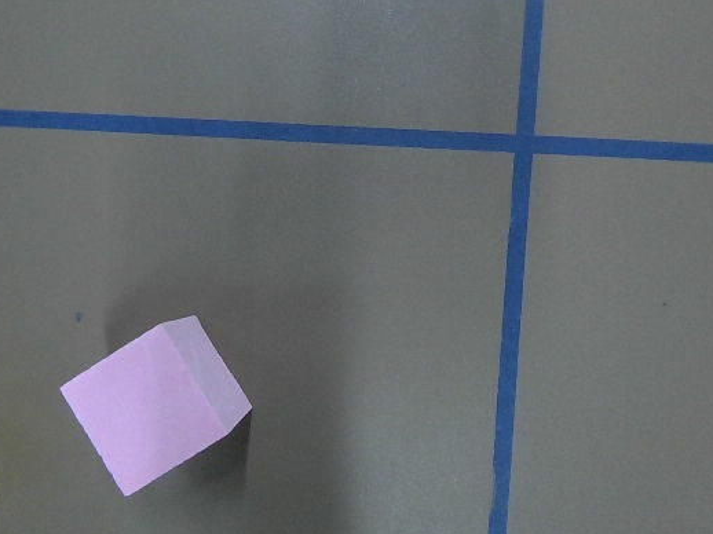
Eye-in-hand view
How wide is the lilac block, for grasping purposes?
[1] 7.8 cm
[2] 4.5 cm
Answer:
1
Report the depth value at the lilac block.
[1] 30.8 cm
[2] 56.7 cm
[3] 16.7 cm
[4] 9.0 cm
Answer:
1
